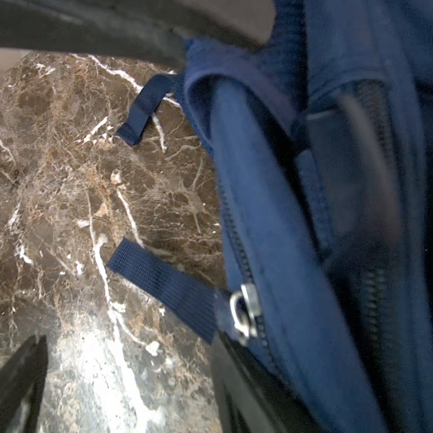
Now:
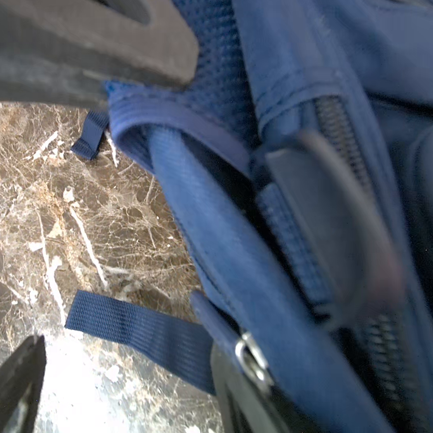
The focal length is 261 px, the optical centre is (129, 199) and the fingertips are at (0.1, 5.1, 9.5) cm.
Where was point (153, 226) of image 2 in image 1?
[199, 212]
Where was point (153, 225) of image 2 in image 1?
[199, 211]
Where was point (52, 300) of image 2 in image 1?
[97, 274]
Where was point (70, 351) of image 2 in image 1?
[113, 323]
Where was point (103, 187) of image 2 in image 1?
[150, 172]
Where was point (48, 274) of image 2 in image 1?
[94, 250]
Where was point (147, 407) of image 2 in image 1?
[185, 383]
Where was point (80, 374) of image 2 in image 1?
[122, 345]
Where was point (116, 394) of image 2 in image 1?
[155, 367]
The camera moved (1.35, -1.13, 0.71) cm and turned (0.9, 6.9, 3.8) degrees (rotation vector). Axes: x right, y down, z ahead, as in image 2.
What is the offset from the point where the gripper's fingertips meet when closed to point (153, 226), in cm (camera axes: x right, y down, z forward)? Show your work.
Match in image 1: (199, 212)
Lens distortion: small
Corrected for the turn = (199, 212) rotated by (-0.9, -6.9, -3.8) degrees = (167, 212)
Disparity in x = 167 - 153 = 14 px
Pixels from centre = 167 - 129 = 38 px
Depth = (focal length * move right - pixels from centre * move ahead) / disparity = (261 * 1.35 - 38 * 0.71) / 14 = (352.35 - 26.98) / 14 = 325.37 / 14 = 23.2 cm
Right of the camera ≈ 2.2 cm
Down from the camera ≈ 2.2 cm
Offset = (right, down, depth) - fingertips = (2.2, 2.2, 23.2) - (0.1, 5.1, 9.5) = (2.1, -2.9, 13.7) cm
If I closed now, would that point be between the fingertips? no
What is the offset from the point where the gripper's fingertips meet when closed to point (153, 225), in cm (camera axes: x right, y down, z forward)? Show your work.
Match in image 1: (199, 211)
Lens distortion: small
Corrected for the turn = (199, 211) rotated by (-0.9, -6.9, -3.8) degrees = (167, 211)
Disparity in x = 167 - 153 = 14 px
Pixels from centre = 167 - 129 = 38 px
Depth = (focal length * move right - pixels from centre * move ahead) / disparity = (261 * 1.35 - 38 * 0.71) / 14 = (352.35 - 26.98) / 14 = 325.37 / 14 = 23.2 cm
Right of the camera ≈ 2.1 cm
Down from the camera ≈ 2.1 cm
Offset = (right, down, depth) - fingertips = (2.1, 2.1, 23.2) - (0.1, 5.1, 9.5) = (2.0, -3.0, 13.7) cm
If I closed now, would that point be between the fingertips? no
